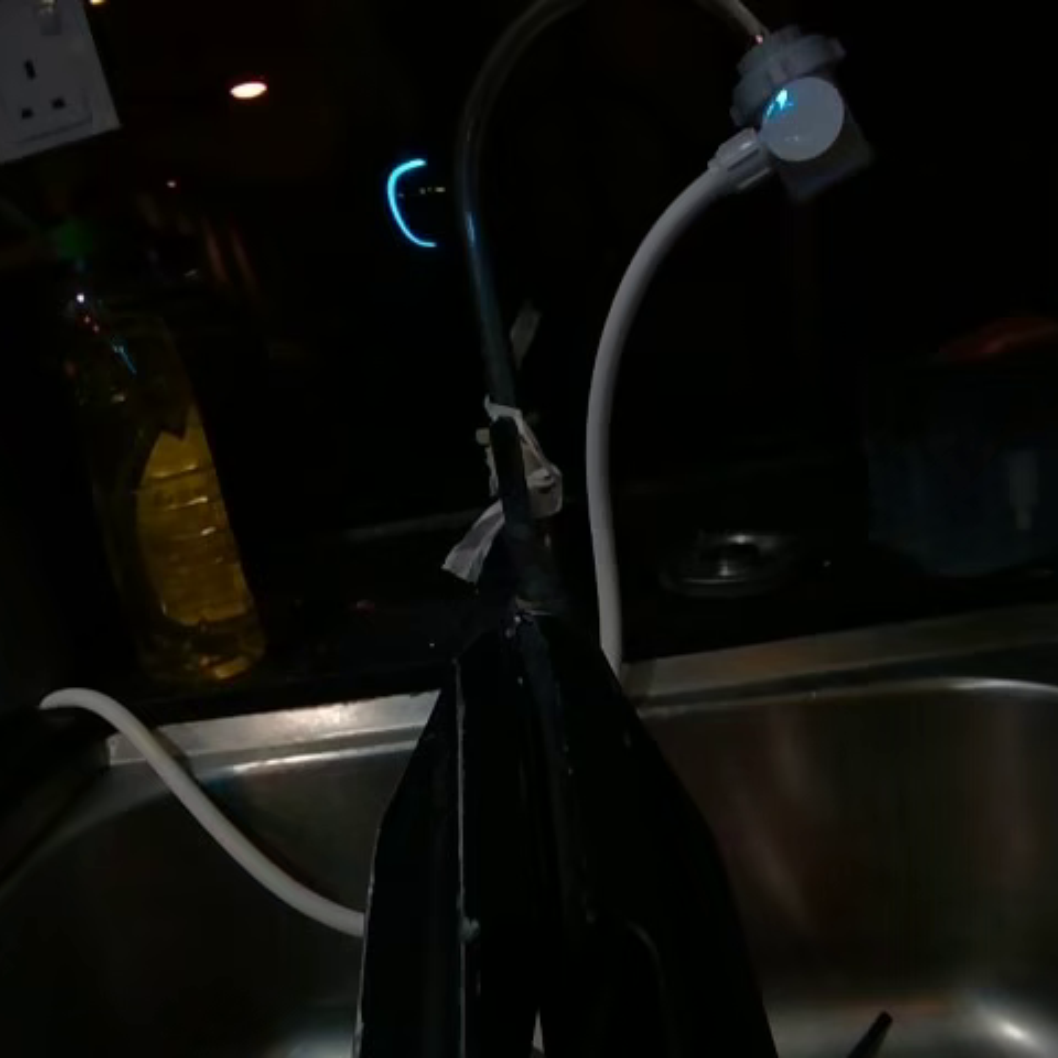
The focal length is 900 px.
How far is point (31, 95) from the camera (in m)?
0.50
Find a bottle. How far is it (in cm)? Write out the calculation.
Location: (168, 534)
Endpoints: (92, 269), (210, 680)
Apparent span = √((210 - 92)² + (680 - 269)²) = 428 px
Actual span ≈ 23.4 cm
Distance = focal length · actual span / apparent span = 900 · 23.4 / 428 = 49.2 cm
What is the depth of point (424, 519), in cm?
54.2
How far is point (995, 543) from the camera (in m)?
0.42
